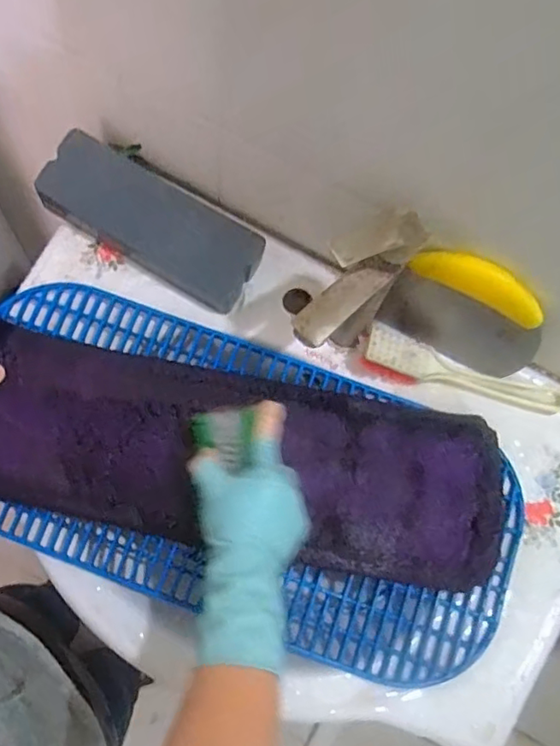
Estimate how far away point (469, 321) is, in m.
0.500
